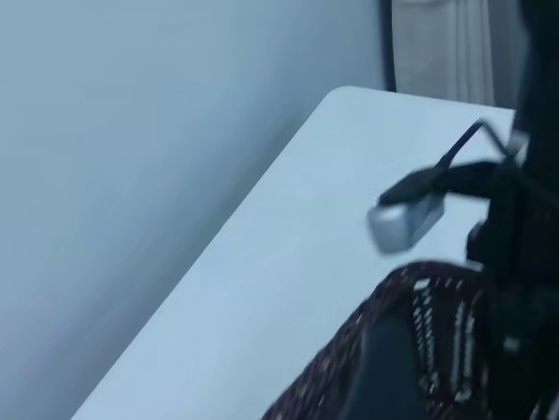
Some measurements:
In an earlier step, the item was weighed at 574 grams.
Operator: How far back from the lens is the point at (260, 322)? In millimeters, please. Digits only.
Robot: 721
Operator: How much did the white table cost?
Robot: Can't tell from the photo
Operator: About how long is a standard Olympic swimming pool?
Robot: 50 metres
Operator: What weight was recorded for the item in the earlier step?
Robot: The recorded weight was 574 grams.
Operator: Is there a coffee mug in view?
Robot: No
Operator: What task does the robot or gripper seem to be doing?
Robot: Handling dark patterned fabric
